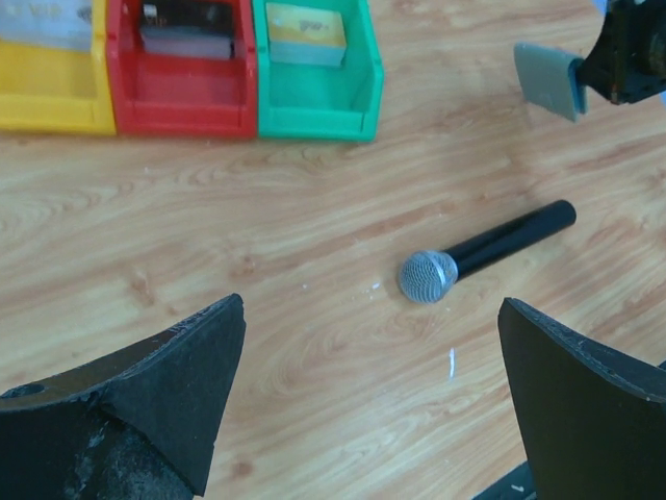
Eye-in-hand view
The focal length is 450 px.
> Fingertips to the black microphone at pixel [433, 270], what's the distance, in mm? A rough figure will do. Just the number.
268
